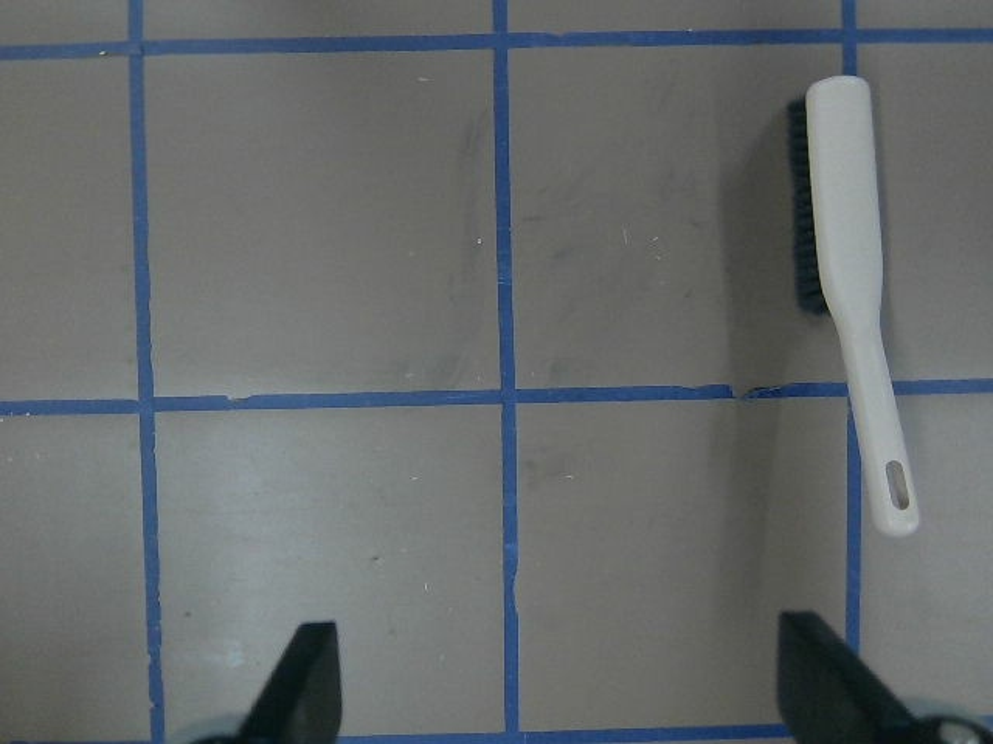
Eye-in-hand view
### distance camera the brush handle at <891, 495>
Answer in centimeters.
I'd say 41.3cm.

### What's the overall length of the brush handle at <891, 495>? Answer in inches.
4.8in or so.

